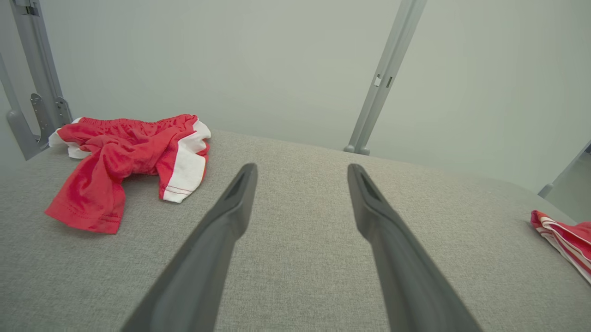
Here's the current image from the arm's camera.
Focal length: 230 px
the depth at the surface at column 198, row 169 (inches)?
I'd estimate 11.7 inches.
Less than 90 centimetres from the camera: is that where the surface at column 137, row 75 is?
yes
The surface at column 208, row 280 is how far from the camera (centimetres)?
6.0 centimetres, roughly.
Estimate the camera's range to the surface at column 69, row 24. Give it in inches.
It's 23.1 inches away.
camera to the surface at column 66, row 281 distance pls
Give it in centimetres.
About 18.1 centimetres.
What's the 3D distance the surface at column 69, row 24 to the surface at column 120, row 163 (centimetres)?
approx 66.4 centimetres
